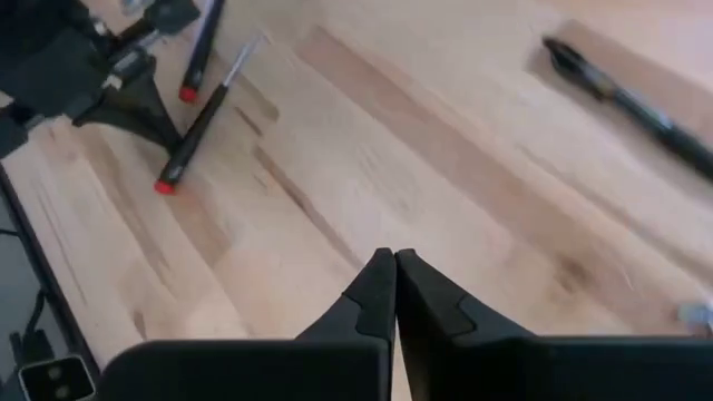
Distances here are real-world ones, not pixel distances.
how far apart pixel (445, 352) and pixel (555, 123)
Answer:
Somewhere around 21.0 cm.
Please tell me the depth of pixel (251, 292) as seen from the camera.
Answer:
Roughly 27.7 cm from the viewpoint.
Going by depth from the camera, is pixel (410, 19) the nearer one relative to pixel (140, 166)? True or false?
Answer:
true
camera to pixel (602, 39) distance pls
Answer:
The depth is 22.5 cm.
